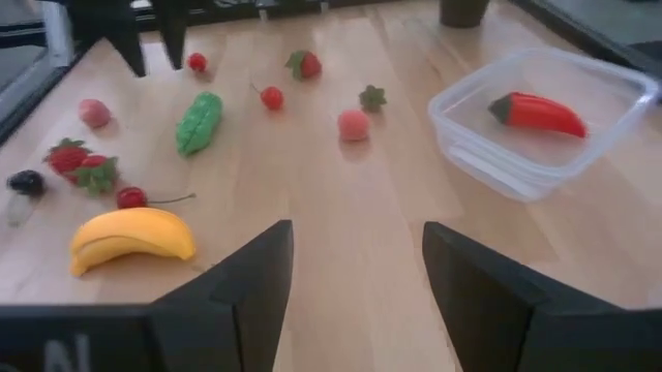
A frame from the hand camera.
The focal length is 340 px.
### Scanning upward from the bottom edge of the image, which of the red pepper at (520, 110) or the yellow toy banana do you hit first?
The yellow toy banana

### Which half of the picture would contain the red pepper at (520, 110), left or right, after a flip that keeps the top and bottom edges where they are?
Left

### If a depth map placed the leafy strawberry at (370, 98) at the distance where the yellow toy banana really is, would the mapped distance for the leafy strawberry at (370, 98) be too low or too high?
Too low

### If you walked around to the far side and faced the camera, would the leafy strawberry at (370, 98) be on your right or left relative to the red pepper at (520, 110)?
Right

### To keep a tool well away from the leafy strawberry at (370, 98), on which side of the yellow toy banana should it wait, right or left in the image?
Left

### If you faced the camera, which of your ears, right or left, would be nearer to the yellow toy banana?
Right

